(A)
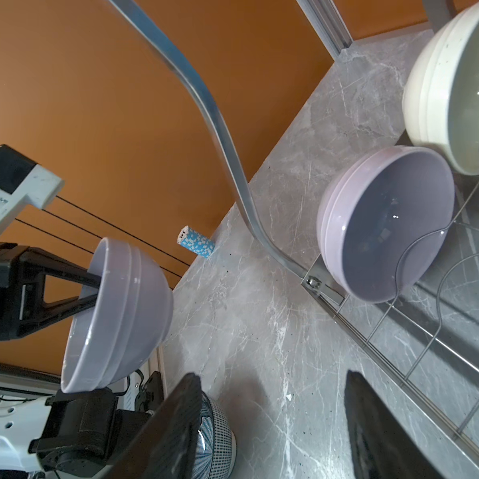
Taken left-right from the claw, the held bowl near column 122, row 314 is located 11.2 centimetres to the left.
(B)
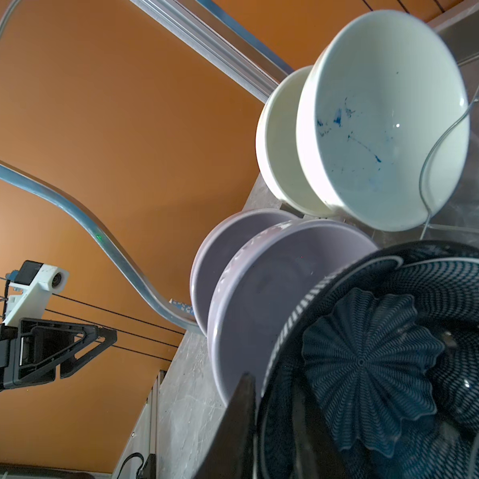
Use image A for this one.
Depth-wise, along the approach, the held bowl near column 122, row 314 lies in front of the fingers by 8.9 centimetres.
